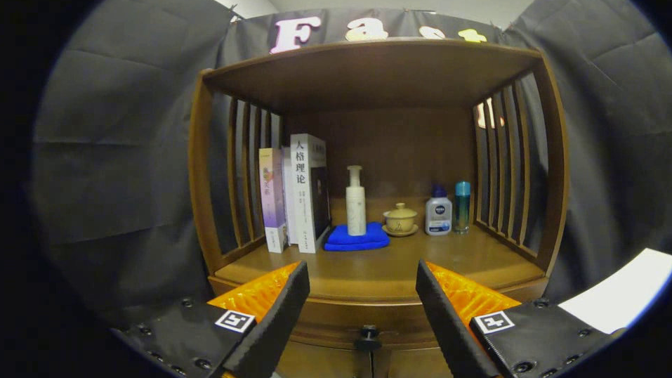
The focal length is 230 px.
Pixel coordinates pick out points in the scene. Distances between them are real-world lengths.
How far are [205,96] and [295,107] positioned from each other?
0.269 metres

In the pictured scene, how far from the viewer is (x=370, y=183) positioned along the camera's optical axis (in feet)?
1.999

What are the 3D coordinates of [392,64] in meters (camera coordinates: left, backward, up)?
(-0.081, -0.293, 0.217)

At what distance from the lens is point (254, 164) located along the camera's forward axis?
1.602 feet

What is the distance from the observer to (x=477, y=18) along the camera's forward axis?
927 millimetres

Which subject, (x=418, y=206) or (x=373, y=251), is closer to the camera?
(x=373, y=251)

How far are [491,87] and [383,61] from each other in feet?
0.807

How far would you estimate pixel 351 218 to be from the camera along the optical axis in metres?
0.538

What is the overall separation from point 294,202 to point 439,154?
0.391m

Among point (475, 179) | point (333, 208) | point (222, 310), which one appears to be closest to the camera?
point (222, 310)

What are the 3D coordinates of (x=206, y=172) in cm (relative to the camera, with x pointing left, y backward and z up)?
(21.9, -34.3, 2.7)

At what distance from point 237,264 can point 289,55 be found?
39.8 cm

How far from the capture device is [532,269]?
23.5cm

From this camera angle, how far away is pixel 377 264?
374 mm

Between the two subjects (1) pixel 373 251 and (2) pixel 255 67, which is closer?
(2) pixel 255 67

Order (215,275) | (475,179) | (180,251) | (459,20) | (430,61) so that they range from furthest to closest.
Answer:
(459,20)
(180,251)
(475,179)
(215,275)
(430,61)

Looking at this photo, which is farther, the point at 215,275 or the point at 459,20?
the point at 459,20

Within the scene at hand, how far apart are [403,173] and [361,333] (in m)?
0.453

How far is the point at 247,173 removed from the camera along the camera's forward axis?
0.478 metres

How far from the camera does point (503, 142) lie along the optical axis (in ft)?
1.236

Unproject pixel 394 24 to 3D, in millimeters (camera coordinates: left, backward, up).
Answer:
(-284, -912, 1027)

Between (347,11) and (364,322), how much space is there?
1542mm

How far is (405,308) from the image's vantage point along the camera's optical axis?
247 millimetres
